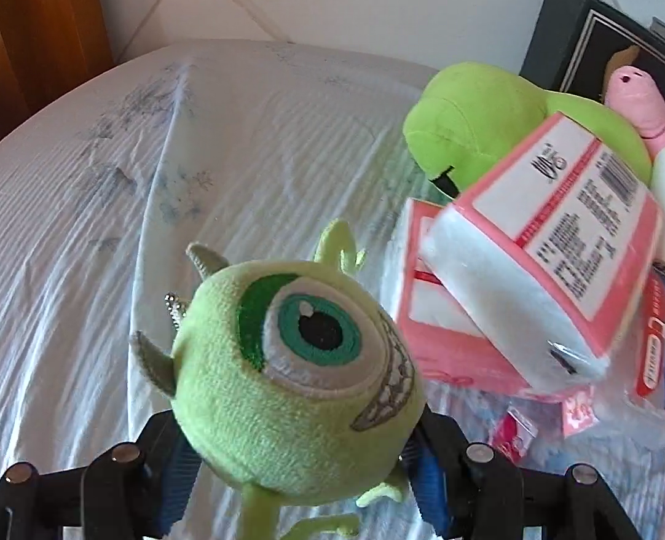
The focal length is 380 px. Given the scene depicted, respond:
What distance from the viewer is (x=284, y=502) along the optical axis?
0.07 meters

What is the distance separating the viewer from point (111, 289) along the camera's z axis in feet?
0.67

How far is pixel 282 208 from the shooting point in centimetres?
25.5

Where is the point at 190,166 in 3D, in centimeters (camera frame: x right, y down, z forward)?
(-10.8, -8.1, 27.1)

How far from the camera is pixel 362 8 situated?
1.230 feet

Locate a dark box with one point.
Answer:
[626,53]

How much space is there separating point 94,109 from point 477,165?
37.4cm

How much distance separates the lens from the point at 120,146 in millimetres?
284

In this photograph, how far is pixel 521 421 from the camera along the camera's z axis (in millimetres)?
176

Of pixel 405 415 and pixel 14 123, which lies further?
pixel 14 123

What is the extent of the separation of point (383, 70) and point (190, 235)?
31.0 centimetres

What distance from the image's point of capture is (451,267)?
5.63 inches

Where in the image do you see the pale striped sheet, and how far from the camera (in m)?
[24, 298], 0.190 m

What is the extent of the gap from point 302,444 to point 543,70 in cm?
40.9

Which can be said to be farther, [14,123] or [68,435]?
[14,123]

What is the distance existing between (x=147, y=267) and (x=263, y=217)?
0.08 metres

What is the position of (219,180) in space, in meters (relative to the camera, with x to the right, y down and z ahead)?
(-0.082, -0.066, 0.265)

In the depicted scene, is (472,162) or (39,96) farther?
(39,96)

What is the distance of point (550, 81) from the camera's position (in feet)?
0.95

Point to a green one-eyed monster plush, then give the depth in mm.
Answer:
(294, 378), 71 mm

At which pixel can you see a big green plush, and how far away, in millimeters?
[479, 120], 202 millimeters
